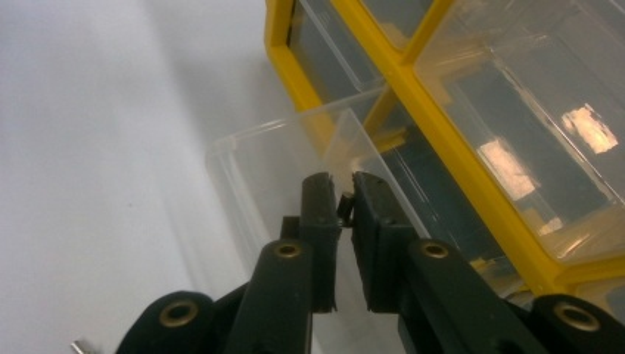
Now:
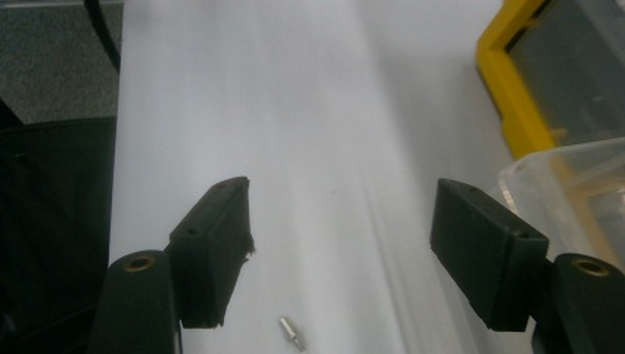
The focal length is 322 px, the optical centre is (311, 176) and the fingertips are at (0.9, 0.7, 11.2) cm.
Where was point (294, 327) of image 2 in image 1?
[87, 349]
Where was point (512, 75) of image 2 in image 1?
[295, 68]
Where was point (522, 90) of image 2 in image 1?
[303, 79]
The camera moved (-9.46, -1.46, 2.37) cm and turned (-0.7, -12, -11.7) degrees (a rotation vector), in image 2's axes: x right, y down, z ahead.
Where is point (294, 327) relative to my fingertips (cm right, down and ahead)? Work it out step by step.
Match in image 1: (87, 349)
Lens distortion: small
With the camera's turn undone = (87, 349) rotated by (0.7, 12, 11.7) degrees = (151, 288)
Shift in x = 151 - 294 = -143 px
Pixels from centre = 151 - 311 = -160 px
Depth = (focal length × move right - pixels from centre × move ahead) / shift = (322 × (-9.46) - (-160) × 2.37) / (-143) = (-3046.12 - (-379.2)) / (-143) = -2666.92 / (-143) = 18.6 cm
Right of the camera = (x - centre x) × depth / focal length = (294 - 311) × 18.6 / 322 = -1.0 cm
Down from the camera = (y - centre y) × depth / focal length = (327 - 176) × 18.6 / 322 = 8.7 cm
Offset = (right, down, depth) - fingertips = (-1.0, 8.7, 18.6) - (0.9, 0.7, 11.2) = (-1.9, 8.0, 7.4) cm
Between the fingers? no
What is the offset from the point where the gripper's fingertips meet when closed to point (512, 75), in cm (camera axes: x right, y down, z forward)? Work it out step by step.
Match in image 1: (295, 68)
Lens distortion: small
With the camera's turn undone = (295, 68) rotated by (0.7, 12, 11.7) degrees = (386, 67)
Shift in x = 386 - 512 = -126 px
Pixels from centre = 386 - 311 = 75 px
Depth = (focal length × move right - pixels from centre × move ahead) / shift = (322 × (-9.46) - 75 × 2.37) / (-126) = (-3046.12 - 177.75) / (-126) = -3223.87 / (-126) = 25.6 cm
Right of the camera = (x - centre x) × depth / focal length = (512 - 311) × 25.6 / 322 = 16.0 cm
Down from the camera = (y - centre y) × depth / focal length = (75 - 176) × 25.6 / 322 = -8.0 cm
Offset = (right, down, depth) - fingertips = (16.0, -8.0, 25.6) - (0.9, 0.7, 11.2) = (15.1, -8.7, 14.4) cm
Between the fingers? no
